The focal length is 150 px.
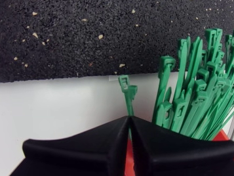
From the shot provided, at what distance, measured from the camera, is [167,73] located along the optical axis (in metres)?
0.08

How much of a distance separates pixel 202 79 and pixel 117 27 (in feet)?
0.32

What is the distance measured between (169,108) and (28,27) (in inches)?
5.33

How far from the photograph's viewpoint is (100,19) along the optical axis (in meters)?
0.14

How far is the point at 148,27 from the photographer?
0.514 feet

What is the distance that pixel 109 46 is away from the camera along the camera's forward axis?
14.6cm

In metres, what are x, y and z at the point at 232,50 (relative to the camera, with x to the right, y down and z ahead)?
(0.104, -0.033, 0.102)

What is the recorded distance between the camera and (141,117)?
199 millimetres

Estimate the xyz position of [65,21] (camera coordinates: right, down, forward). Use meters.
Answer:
(-0.049, -0.061, 0.123)

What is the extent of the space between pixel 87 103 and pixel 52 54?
0.07 m

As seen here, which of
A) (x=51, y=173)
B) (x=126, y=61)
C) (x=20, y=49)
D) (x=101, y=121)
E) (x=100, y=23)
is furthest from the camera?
(x=101, y=121)

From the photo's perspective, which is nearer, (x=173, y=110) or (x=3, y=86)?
(x=173, y=110)

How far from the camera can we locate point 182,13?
6.68 inches

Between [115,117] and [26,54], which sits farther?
[115,117]

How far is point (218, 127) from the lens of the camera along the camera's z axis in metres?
0.15

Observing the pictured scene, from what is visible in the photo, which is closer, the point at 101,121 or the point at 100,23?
the point at 100,23

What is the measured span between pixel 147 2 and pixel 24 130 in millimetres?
203

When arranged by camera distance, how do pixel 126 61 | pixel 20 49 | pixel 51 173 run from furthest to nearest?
pixel 126 61, pixel 20 49, pixel 51 173

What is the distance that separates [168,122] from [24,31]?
0.14 metres

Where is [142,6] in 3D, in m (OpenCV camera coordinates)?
(0.027, -0.091, 0.147)

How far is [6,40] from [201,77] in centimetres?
16.5

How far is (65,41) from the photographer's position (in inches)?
5.08

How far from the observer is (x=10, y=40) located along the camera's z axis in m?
0.11
